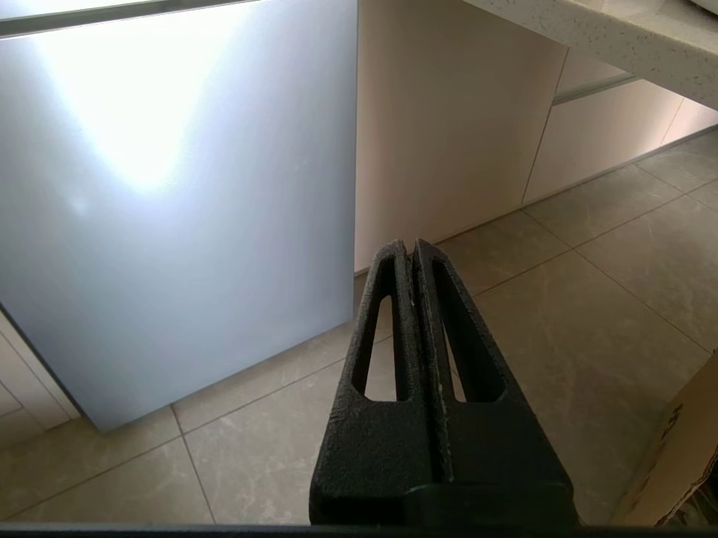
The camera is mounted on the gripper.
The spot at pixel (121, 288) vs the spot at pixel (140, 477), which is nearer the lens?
spot at pixel (121, 288)
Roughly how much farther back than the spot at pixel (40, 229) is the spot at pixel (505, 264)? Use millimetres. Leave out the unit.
731
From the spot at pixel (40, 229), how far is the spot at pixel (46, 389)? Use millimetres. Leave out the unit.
443
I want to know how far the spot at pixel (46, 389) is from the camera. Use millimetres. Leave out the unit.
976
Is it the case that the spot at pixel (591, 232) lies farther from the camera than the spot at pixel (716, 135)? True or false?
false
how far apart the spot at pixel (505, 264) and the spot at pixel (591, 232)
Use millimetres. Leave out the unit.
337
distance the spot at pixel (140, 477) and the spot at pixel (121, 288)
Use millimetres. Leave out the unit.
417
